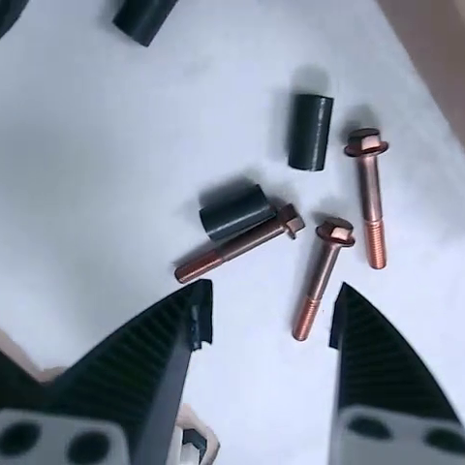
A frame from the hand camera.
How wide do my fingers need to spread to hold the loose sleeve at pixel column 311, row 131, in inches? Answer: Probably around 0.7in.
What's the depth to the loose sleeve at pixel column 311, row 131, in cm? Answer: I'd estimate 19.2cm.
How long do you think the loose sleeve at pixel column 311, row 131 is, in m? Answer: It's 0.033m long.
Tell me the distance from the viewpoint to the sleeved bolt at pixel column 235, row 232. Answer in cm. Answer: It's 21.8cm away.
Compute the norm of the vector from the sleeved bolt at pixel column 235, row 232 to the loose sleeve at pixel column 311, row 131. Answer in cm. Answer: I get 6.2cm.
